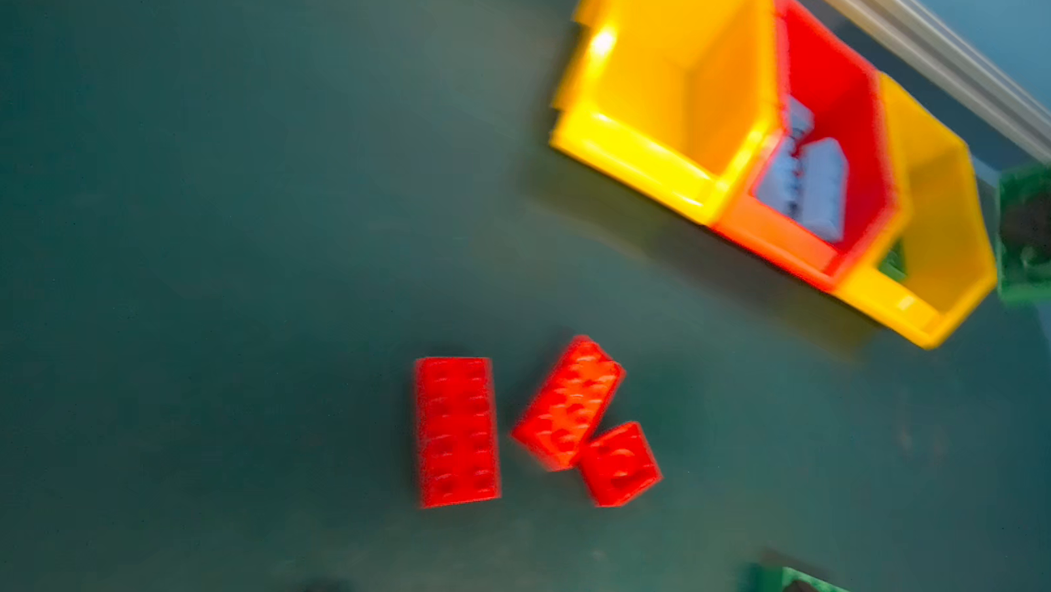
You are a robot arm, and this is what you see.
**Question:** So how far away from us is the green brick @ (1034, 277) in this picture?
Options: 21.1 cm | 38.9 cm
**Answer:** 21.1 cm

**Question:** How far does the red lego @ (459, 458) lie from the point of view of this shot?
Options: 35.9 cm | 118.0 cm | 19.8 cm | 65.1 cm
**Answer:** 19.8 cm

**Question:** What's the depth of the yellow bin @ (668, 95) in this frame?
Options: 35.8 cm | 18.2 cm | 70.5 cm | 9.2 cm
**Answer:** 35.8 cm

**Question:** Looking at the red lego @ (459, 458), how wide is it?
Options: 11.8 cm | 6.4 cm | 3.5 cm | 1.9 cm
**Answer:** 3.5 cm

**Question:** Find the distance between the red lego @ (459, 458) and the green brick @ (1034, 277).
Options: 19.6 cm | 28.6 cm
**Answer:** 28.6 cm

